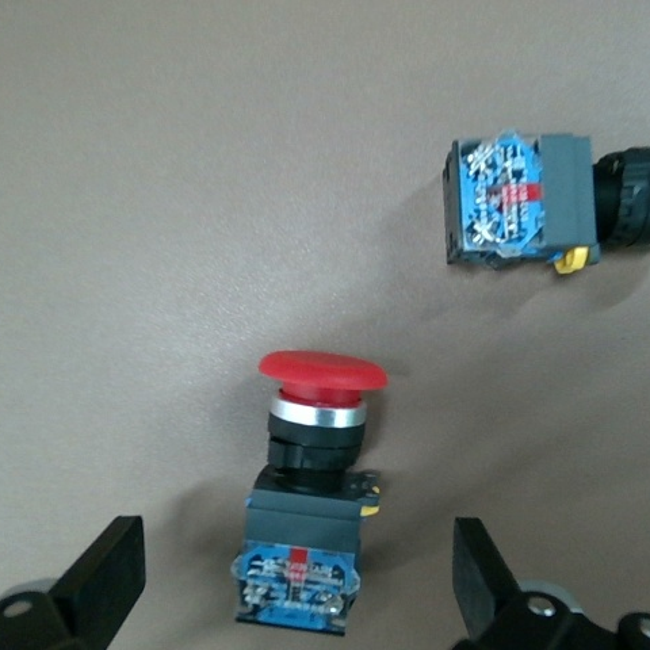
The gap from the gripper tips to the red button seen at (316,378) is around 2.1 in.
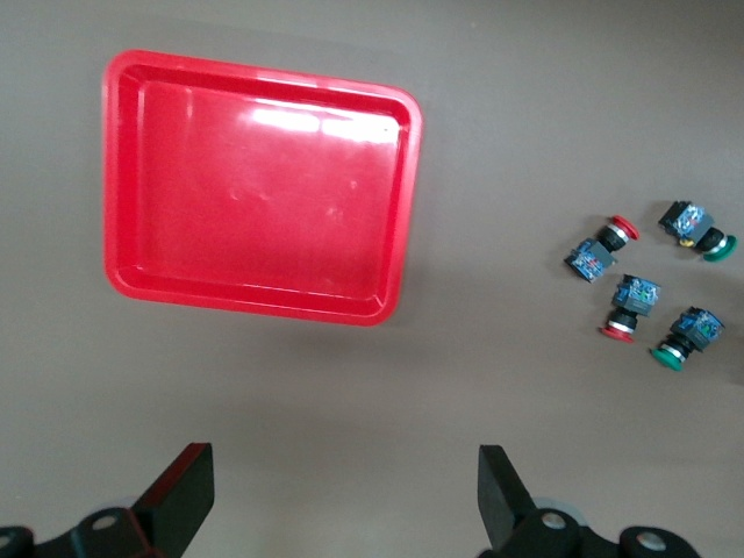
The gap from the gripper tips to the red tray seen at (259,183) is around 16.1 in.
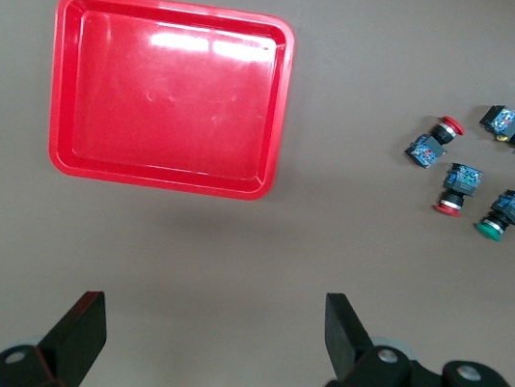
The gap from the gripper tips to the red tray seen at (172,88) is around 17.1 in.
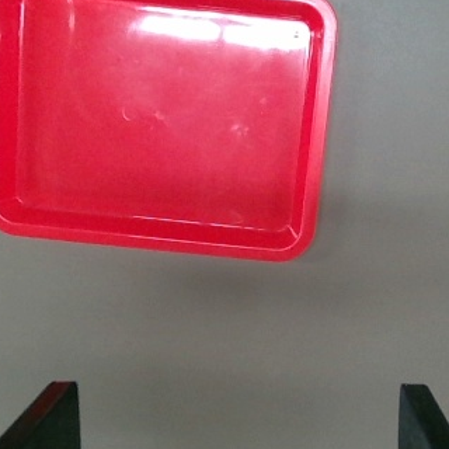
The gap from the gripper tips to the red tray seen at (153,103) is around 16.8 in.
